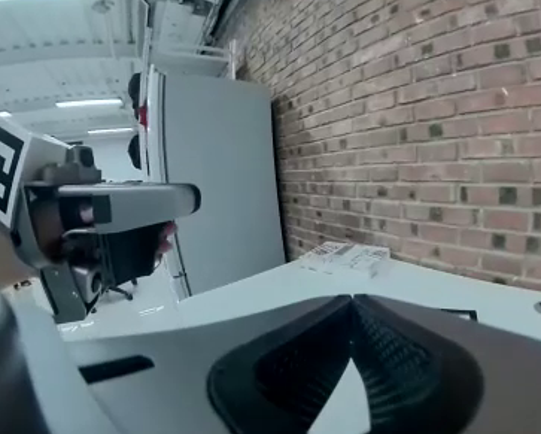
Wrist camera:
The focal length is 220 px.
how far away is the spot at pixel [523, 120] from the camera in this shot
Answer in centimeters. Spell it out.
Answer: twenty-four centimetres
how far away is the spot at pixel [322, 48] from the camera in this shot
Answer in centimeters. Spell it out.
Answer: seventy-six centimetres
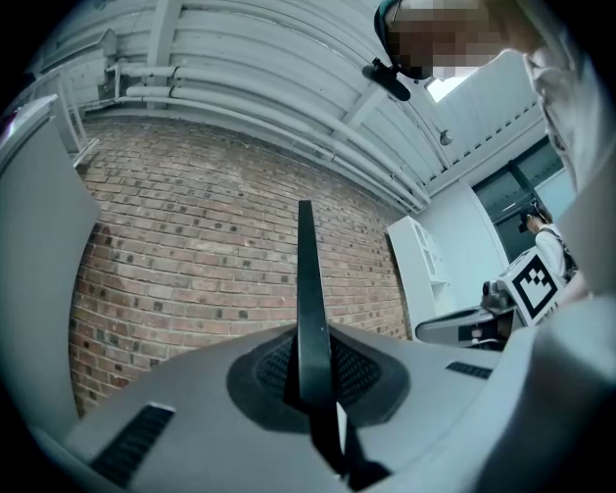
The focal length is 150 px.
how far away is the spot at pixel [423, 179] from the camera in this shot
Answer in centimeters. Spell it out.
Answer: two hundred five centimetres
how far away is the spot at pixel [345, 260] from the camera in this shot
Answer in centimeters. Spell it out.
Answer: one hundred three centimetres
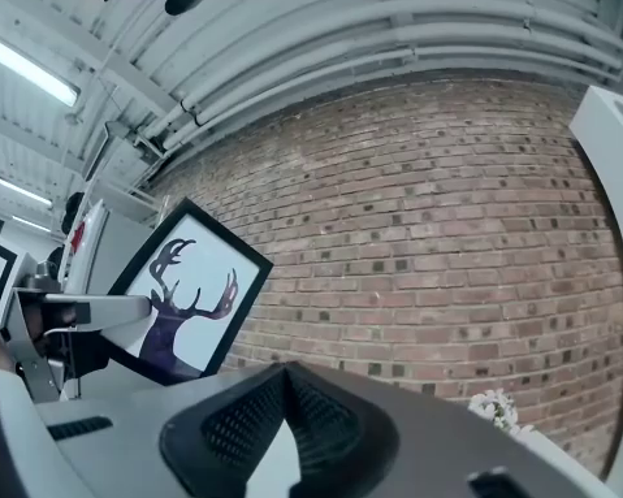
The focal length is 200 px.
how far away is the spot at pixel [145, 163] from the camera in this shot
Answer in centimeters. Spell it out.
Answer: one hundred sixty-two centimetres
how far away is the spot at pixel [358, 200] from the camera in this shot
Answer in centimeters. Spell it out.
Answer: eighty-one centimetres
